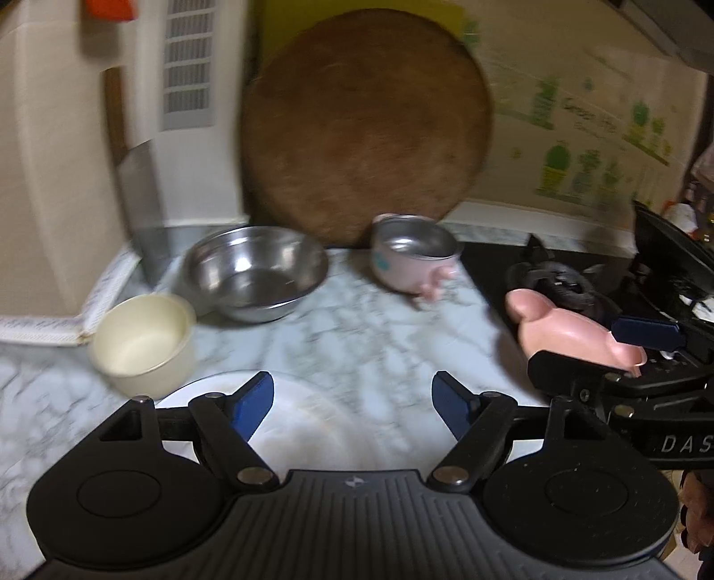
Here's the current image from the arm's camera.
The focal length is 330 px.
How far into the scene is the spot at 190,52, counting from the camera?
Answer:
roughly 30.8cm
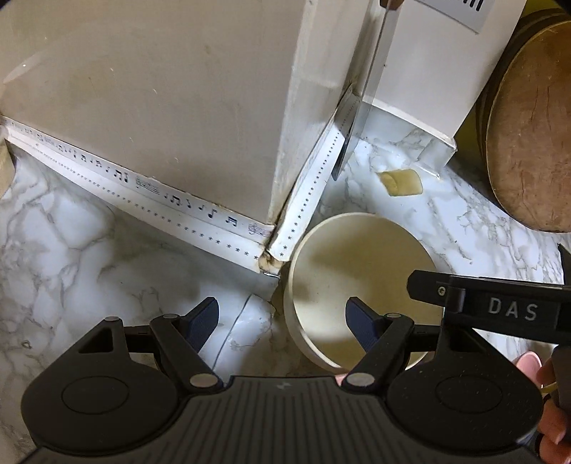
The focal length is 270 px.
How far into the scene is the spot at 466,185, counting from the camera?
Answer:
roughly 32.6cm
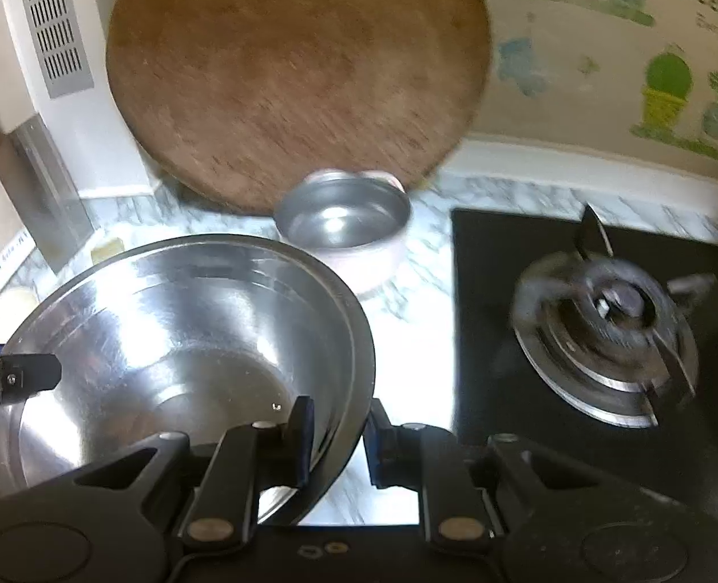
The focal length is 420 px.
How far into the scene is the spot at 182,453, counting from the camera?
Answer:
roughly 8.0cm
